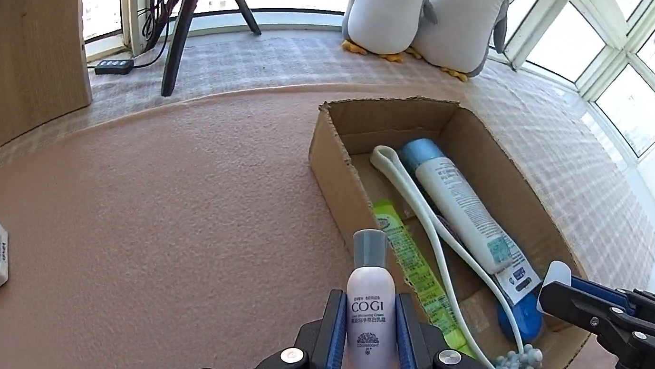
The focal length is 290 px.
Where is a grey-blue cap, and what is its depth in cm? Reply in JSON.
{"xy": [370, 242], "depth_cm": 12.6}
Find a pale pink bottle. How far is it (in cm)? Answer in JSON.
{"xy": [372, 347], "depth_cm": 10.6}
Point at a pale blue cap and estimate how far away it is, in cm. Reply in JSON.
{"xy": [420, 150], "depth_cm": 26.9}
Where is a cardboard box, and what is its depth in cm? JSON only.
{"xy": [351, 126], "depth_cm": 24.8}
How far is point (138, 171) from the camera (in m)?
0.194
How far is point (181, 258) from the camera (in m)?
0.178
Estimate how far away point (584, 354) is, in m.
0.255
